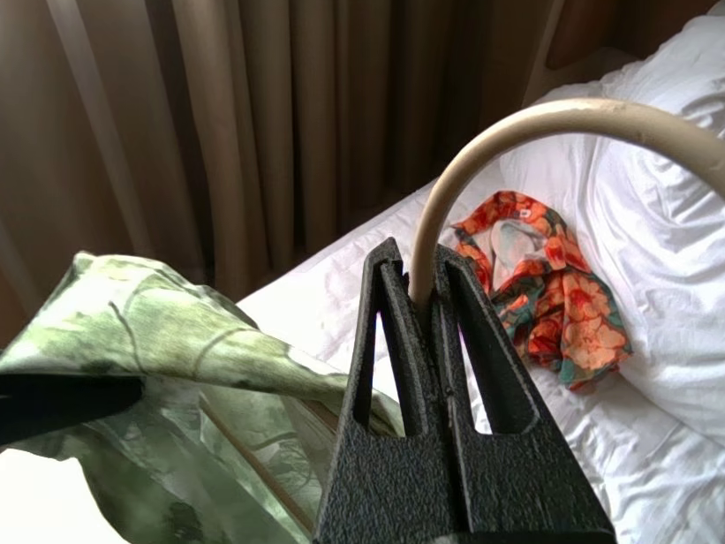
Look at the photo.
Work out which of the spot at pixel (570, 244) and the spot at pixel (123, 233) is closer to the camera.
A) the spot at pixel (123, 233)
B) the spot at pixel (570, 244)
B
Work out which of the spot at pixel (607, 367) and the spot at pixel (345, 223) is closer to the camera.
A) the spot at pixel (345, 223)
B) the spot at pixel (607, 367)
B
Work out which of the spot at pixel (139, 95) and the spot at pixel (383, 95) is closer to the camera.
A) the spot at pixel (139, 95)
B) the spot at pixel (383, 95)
A
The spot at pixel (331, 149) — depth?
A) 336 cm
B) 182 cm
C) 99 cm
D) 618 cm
B
